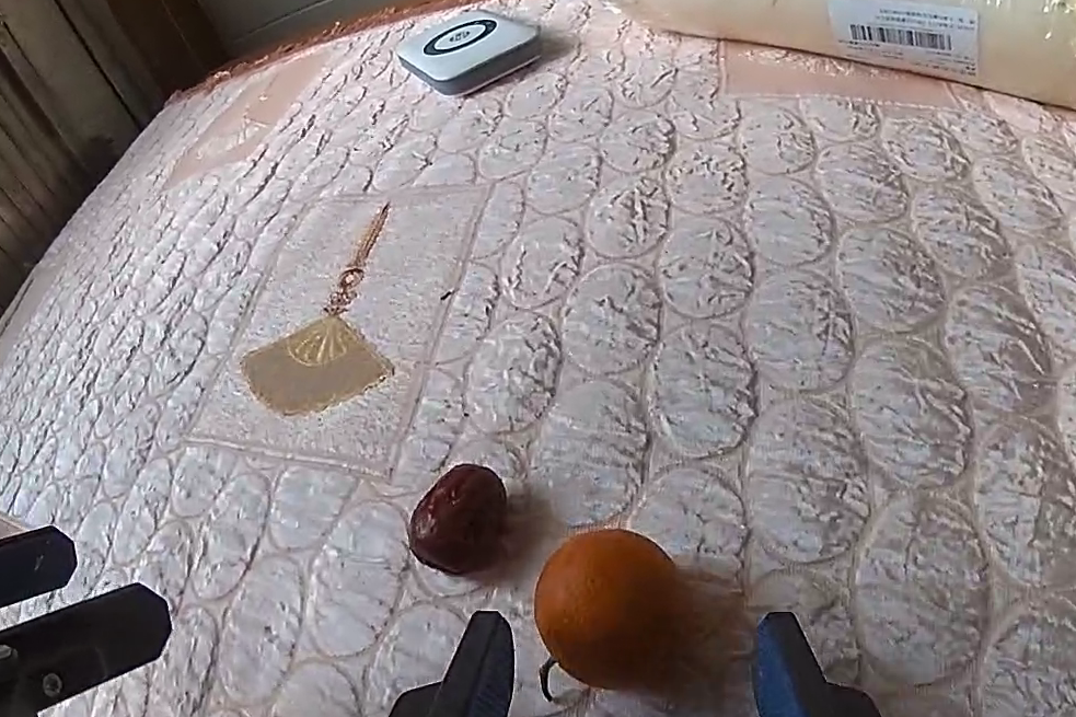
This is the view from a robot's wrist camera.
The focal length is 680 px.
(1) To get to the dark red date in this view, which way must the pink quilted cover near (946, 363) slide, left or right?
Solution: left
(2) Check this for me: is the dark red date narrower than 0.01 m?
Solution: No.
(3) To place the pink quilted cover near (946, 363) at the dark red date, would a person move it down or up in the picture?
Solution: down
